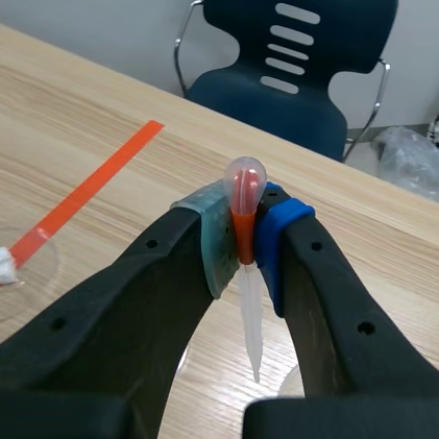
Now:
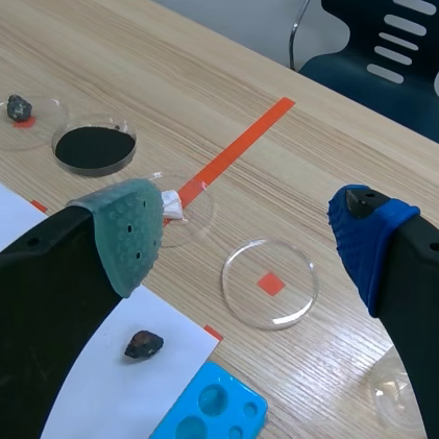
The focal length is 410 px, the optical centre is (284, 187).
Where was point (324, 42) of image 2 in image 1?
[215, 56]
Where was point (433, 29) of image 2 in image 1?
[320, 38]
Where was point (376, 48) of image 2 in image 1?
[268, 60]
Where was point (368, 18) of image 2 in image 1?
[254, 29]
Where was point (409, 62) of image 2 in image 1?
[301, 71]
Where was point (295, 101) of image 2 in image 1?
[164, 124]
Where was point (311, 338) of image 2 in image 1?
[182, 407]
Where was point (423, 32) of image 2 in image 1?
[311, 42]
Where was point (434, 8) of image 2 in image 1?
[318, 17]
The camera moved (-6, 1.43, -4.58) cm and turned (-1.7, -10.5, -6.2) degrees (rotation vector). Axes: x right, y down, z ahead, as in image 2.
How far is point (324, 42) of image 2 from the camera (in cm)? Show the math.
Match in image 1: (215, 56)
Lens distortion: small
Corrected for the turn = (215, 56) rotated by (1.7, 10.5, 6.2) degrees = (305, 41)
Shift in x = 305 - 324 = -19 px
Pixels from centre = 305 - 284 = 21 px
Depth = (focal length * move right - pixels from centre * move ahead) / shift = (410 * (-6) - 21 * (-4.58)) / (-19) = (-2460 - (-96.18)) / (-19) = -2363.82 / (-19) = 124.4 cm
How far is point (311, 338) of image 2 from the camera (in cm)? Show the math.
Match in image 1: (182, 407)
Lens distortion: small
Corrected for the turn = (182, 407) rotated by (1.7, 10.5, 6.2) degrees = (239, 377)
Shift in x = 239 - 311 = -72 px
Pixels from centre = 239 - 284 = -45 px
Depth = (focal length * move right - pixels from centre * move ahead) / shift = (410 * (-6) - (-45) * (-4.58)) / (-72) = (-2460 - 206.1) / (-72) = -2666.1 / (-72) = 37.0 cm
